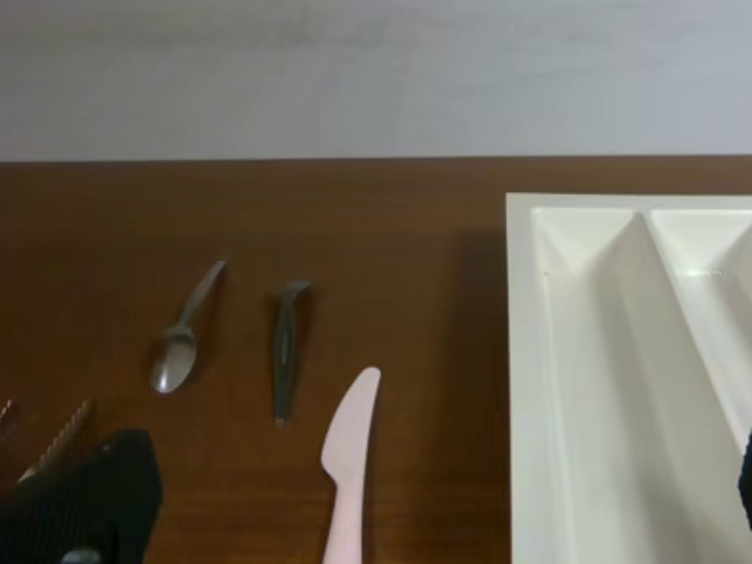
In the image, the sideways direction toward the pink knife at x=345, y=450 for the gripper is left.
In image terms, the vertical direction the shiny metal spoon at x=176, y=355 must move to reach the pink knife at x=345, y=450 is down.
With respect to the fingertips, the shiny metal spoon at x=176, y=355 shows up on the left side of the frame.
